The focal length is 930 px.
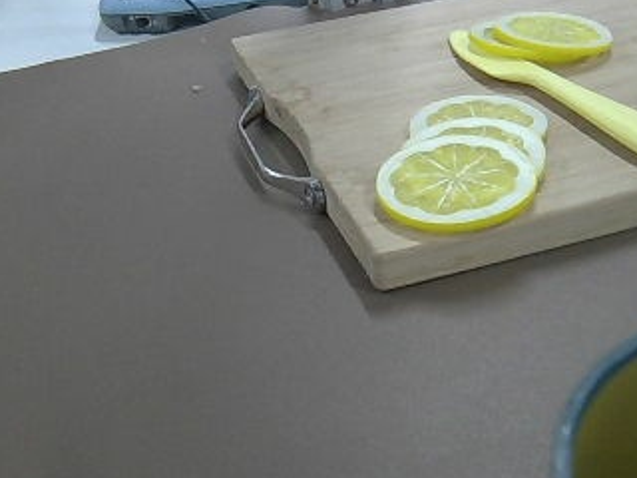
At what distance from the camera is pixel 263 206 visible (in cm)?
39.3

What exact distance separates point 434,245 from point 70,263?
0.147m

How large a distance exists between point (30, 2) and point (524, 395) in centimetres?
90.7

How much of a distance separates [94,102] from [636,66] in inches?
10.97

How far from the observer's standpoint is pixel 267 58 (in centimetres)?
48.9

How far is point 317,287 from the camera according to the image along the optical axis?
337mm

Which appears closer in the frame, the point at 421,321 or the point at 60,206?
the point at 421,321

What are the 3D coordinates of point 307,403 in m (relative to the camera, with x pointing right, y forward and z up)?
(-0.003, 0.285, -0.051)

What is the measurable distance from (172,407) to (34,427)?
43mm

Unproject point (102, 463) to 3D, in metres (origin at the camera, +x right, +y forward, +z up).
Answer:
(-0.064, 0.273, -0.066)

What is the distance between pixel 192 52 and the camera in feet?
1.824

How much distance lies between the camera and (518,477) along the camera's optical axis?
250 millimetres

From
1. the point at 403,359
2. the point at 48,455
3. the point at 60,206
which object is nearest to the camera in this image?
the point at 48,455

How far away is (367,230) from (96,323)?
4.05 inches

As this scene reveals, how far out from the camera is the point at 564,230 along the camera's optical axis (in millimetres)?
337

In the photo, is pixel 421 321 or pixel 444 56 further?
pixel 444 56

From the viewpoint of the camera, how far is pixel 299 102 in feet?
1.428

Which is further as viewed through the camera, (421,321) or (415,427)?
(421,321)

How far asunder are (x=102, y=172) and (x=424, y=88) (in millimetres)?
155

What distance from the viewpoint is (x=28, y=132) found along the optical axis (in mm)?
481

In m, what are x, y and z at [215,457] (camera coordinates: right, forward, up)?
(-0.030, 0.269, -0.064)

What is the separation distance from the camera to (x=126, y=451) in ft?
0.906

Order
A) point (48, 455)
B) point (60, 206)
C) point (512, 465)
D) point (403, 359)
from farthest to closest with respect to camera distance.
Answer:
point (60, 206) > point (403, 359) > point (48, 455) > point (512, 465)
